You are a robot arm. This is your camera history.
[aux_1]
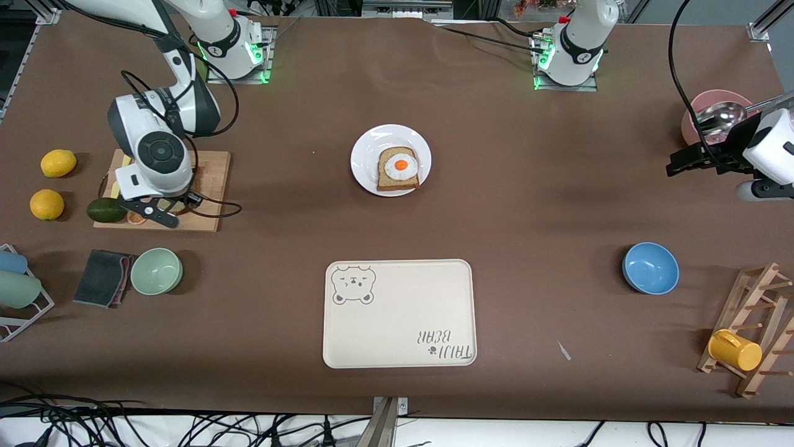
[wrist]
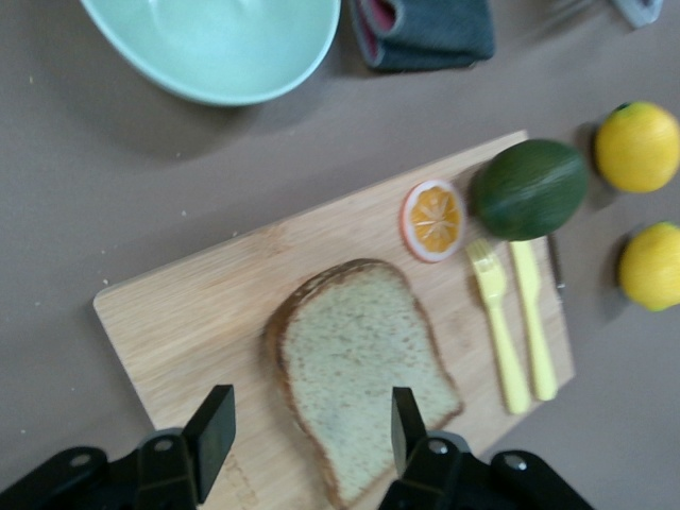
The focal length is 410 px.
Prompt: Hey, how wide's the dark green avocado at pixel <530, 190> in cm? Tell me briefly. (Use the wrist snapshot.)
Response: Somewhere near 8 centimetres.

